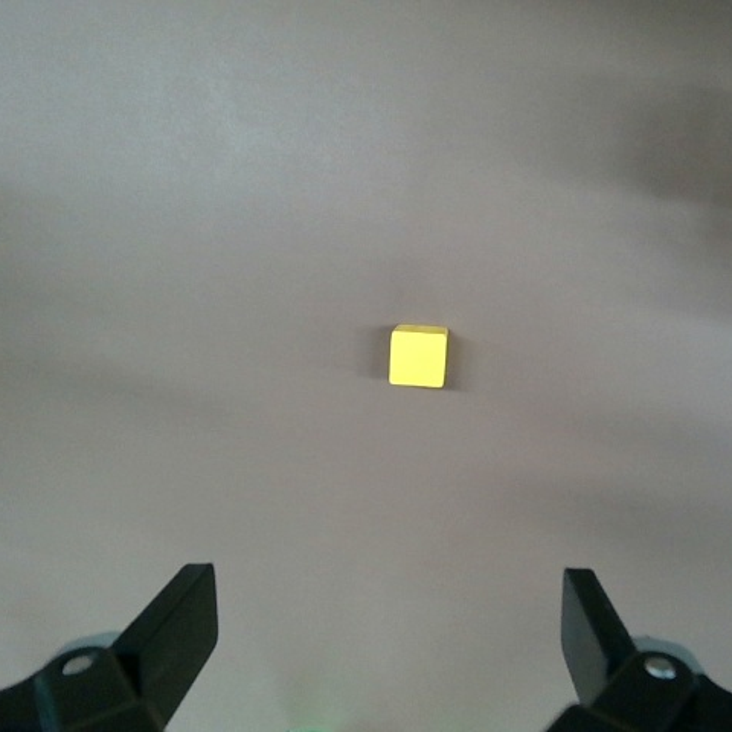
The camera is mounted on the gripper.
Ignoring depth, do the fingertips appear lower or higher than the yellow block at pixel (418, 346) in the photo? lower
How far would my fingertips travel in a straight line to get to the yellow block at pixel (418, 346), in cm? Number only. 37.5
